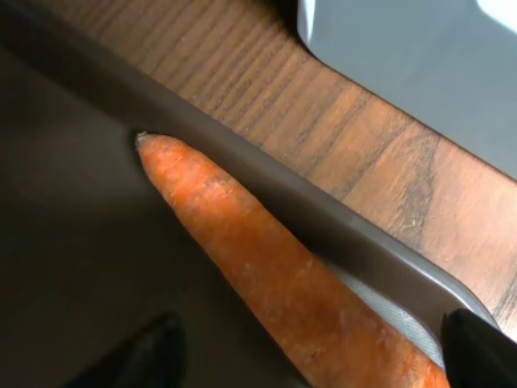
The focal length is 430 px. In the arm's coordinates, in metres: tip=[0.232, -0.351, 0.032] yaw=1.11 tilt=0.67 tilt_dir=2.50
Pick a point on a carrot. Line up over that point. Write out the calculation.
Carrot: at (370, 372)
Going straight down, the gripper lands at: (304, 325)
Error right in the image: about 0.016 m
Error up in the image: about -0.011 m
Image right, in the arm's axes = (cos(yaw), sin(yaw)) = (cos(1.11), sin(1.11)) = (0.445, 0.896)
Image up, in the arm's axes = (-sin(yaw), cos(yaw)) = (-0.896, 0.445)
Move = error right * image right + error up * image up = 0.016 * (0.445, 0.896) + (-0.011) * (-0.896, 0.445) = (0.017, 0.009) m
New position = tip + move = (0.232, -0.351) + (0.017, 0.009) = (0.249, -0.342) m
Length of the move = sqrt(0.017^2 + 0.009^2) = 0.019 m
Lined up already (within 0.02 m)? 0.019 < 0.02, so yes
